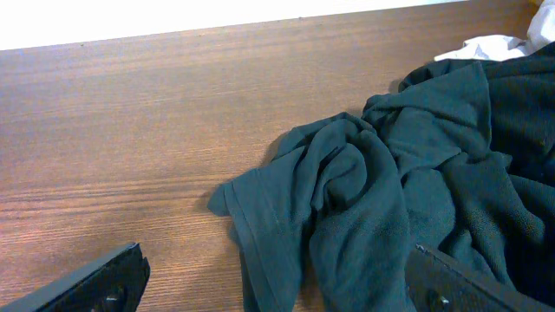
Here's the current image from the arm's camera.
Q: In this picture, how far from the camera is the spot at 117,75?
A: about 45.1 cm
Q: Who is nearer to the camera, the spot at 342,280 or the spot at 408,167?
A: the spot at 342,280
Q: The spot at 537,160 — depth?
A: about 20.0 cm
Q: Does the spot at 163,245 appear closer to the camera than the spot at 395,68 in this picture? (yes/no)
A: yes
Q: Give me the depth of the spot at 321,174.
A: about 21.6 cm
